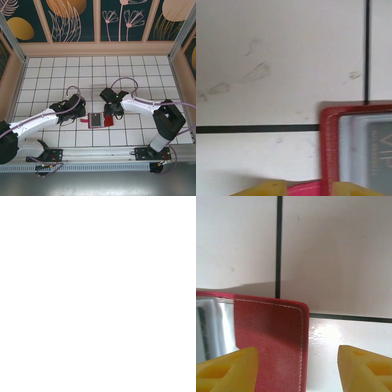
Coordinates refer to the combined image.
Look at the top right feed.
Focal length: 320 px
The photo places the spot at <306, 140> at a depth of 7.0 inches.
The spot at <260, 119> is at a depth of 6.7 inches.
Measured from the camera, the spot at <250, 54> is 6.6 inches away.
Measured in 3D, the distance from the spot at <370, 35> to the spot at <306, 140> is 2.9 inches.
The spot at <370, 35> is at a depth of 7.3 inches.
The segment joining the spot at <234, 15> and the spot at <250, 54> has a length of 0.9 inches.
